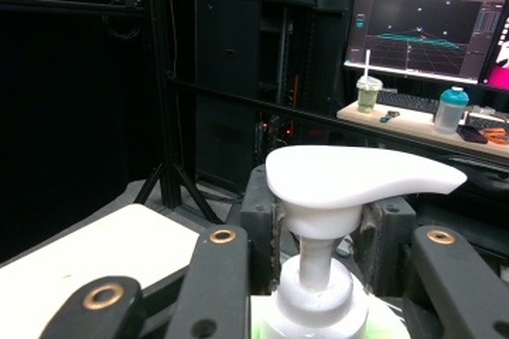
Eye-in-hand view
[request] Length of the bottle @ (x=454, y=96) (longest side)?
A: 6.4 in
B: 12.1 in
[reply] A
[request] What depth does the camera see the bottle @ (x=454, y=96) at?
A: 58.8 in
B: 85.4 in
C: 40.5 in
[reply] C
